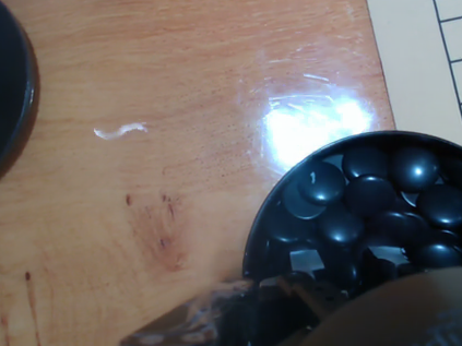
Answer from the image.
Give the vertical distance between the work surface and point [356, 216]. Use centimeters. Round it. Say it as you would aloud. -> three centimetres
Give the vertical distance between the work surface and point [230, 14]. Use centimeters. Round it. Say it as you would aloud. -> zero centimetres
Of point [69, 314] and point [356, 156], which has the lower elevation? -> point [69, 314]
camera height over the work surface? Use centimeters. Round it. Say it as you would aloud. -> twenty-six centimetres
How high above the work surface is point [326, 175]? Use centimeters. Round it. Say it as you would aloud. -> four centimetres
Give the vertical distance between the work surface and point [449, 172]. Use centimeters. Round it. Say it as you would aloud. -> four centimetres
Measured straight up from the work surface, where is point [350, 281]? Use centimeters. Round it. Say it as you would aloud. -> four centimetres
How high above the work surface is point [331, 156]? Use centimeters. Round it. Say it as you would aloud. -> four centimetres
